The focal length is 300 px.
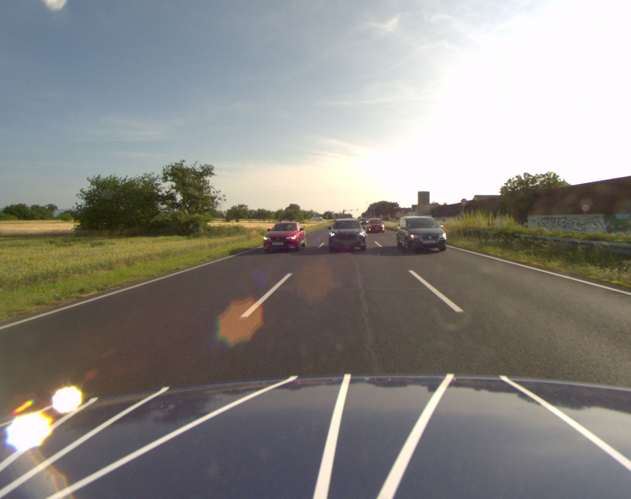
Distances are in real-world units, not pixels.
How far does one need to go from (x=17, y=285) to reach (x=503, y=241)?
18.0m

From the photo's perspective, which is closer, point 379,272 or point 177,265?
point 379,272

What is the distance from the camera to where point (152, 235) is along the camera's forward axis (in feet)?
113

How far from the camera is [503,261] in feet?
34.3

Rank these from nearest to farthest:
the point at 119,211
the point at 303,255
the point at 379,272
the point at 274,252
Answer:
the point at 379,272, the point at 303,255, the point at 274,252, the point at 119,211

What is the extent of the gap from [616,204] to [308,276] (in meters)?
37.8

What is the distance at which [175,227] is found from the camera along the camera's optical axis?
3482 centimetres

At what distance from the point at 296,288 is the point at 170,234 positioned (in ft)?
100

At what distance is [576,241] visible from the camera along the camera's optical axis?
9.39 meters

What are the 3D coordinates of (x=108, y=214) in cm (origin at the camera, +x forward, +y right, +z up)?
(3742, -2342, 414)

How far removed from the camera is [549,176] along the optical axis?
1808 inches

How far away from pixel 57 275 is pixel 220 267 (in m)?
5.13

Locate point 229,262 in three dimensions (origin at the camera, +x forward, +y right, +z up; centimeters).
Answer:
(1345, -355, -49)

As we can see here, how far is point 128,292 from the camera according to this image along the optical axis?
8460 millimetres

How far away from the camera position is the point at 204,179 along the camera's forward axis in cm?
3344

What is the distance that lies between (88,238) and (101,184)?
1072 cm

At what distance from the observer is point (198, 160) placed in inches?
1336

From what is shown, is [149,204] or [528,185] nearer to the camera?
[149,204]

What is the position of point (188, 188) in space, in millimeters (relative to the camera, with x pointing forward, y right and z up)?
(33031, -13057, 6479)

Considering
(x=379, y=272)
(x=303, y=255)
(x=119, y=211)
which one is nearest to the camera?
(x=379, y=272)

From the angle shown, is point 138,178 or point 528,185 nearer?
point 138,178

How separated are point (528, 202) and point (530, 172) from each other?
226 inches

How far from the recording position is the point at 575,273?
293 inches
